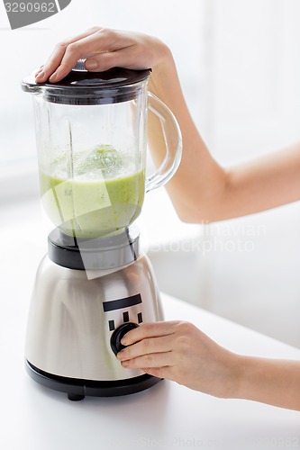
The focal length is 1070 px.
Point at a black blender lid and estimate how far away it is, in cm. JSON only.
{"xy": [90, 86], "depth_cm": 120.3}
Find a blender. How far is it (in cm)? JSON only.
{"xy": [95, 229], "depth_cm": 130.1}
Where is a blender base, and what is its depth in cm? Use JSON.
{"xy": [90, 385], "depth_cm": 131.9}
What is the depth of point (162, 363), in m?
1.298
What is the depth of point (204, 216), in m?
1.707
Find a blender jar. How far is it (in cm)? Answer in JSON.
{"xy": [98, 148], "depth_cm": 129.4}
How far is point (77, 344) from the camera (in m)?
1.298
